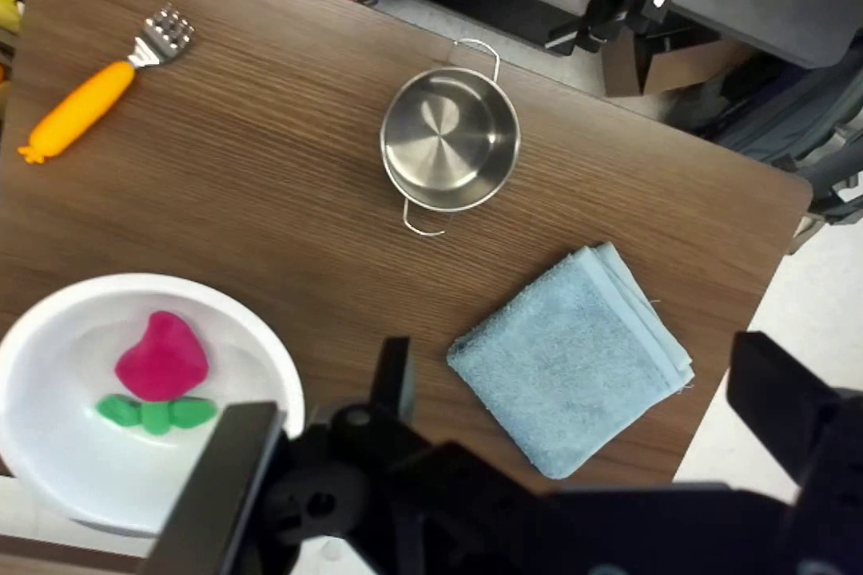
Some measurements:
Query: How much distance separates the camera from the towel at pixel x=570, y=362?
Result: About 527 mm.
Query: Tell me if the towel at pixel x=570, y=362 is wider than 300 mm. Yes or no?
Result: no
